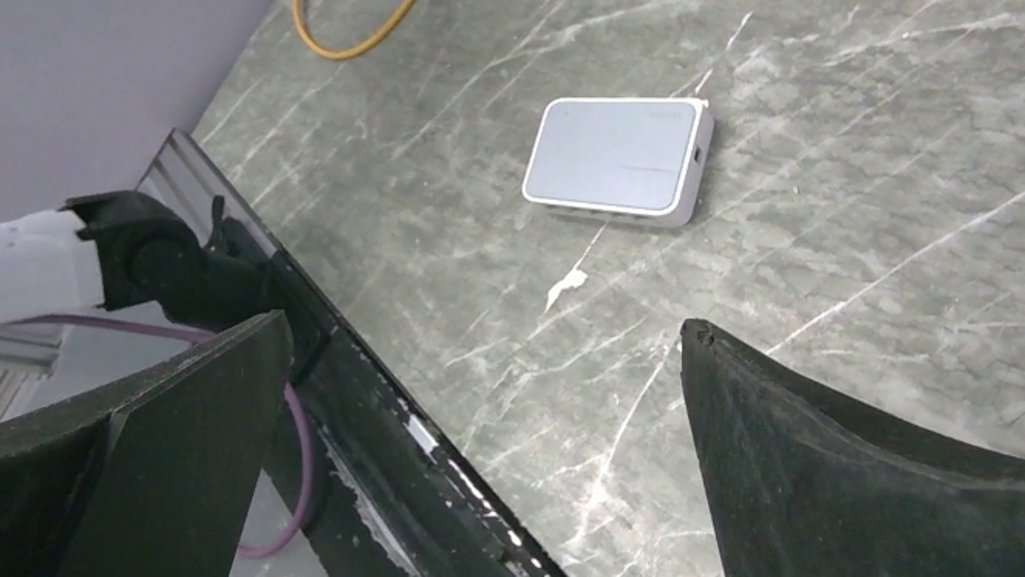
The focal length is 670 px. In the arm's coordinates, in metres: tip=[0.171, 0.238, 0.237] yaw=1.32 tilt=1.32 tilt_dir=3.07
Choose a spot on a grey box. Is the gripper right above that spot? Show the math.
Grey box: at (617, 157)
Spot straight below the gripper: (762, 436)
Offset right in the picture: about -0.052 m
Offset up in the picture: about 0.156 m
Picture right, in the arm's axes = (cos(yaw), sin(yaw)) = (cos(1.32), sin(1.32)) = (0.248, 0.969)
Picture up, in the arm's axes = (-sin(yaw), cos(yaw)) = (-0.969, 0.248)
Move = offset right * picture right + offset up * picture up = -0.052 * (0.248, 0.969) + 0.156 * (-0.969, 0.248) = (-0.164, -0.012) m
Target = tip + move = (0.171, 0.238) + (-0.164, -0.012) = (0.007, 0.226) m
Distance to move = sqrt((-0.164)^2 + (-0.012)^2) = 0.164 m
Lined up (within 0.02 m)? 0.164 >= 0.02, so no
